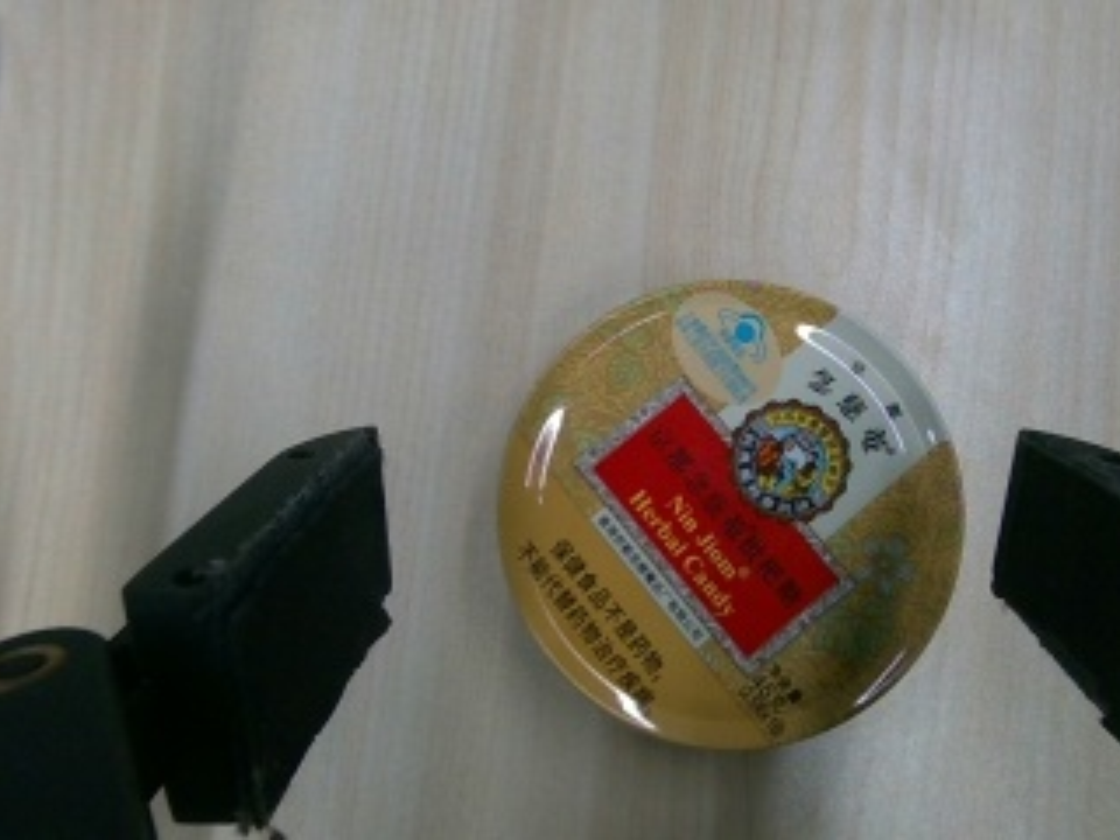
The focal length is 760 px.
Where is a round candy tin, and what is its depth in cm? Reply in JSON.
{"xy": [733, 516], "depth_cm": 11.4}
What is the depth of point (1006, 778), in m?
0.132
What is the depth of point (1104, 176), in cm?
14.4
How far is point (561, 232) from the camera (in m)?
0.143
